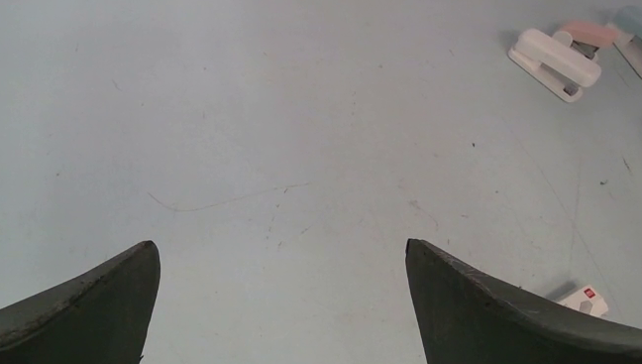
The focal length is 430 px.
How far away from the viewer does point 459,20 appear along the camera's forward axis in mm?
607

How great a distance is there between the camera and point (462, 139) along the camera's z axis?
1.685 feet

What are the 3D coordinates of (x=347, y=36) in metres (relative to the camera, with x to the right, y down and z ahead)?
(0.032, -0.187, 0.558)

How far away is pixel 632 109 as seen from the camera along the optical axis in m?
0.585

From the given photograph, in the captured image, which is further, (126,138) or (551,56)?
(551,56)

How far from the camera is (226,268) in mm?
396

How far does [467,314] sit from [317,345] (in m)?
0.304

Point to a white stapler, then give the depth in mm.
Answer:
(555, 58), 547 mm

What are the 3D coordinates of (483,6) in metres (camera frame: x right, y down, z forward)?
(0.229, -0.248, 0.629)

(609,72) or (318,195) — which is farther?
(609,72)

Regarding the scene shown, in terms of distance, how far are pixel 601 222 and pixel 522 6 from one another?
33.3cm

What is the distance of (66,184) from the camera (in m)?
0.403

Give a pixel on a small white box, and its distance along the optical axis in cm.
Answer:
(585, 300), 42.7 cm

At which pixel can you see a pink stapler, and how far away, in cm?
(587,34), 58.2 cm

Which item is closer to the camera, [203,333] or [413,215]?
[203,333]

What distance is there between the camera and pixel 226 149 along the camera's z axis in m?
0.453

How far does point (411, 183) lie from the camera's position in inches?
18.67

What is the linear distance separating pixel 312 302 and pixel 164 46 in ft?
1.130

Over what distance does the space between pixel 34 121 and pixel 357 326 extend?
0.392 metres

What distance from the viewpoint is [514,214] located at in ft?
1.575
